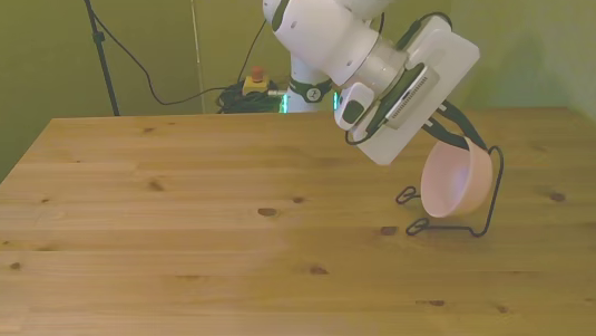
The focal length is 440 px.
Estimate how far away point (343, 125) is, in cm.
59.7
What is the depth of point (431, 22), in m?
0.571
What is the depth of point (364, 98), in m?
0.578
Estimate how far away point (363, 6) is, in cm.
57.6
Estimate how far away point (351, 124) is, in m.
0.595
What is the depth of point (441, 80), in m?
0.578
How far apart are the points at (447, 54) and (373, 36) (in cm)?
9.7
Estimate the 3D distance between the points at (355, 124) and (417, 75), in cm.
10.1
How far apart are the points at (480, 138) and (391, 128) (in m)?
0.121
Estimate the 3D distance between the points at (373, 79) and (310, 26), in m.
0.106
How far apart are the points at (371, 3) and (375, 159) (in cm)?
20.8
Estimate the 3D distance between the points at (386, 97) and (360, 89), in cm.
4.0
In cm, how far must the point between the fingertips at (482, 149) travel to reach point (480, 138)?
2.3
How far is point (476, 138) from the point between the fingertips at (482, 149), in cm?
2.6
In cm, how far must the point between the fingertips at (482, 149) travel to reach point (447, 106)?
8.6
